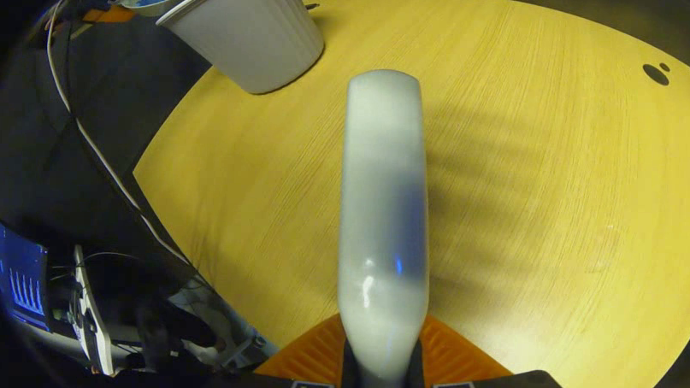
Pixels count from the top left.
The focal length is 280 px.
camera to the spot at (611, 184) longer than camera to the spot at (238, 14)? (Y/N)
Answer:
N.
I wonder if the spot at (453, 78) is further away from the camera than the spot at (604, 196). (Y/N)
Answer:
Y.
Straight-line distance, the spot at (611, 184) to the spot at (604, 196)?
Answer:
Roughly 2.1 centimetres.
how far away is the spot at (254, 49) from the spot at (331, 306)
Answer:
Roughly 39.1 centimetres.
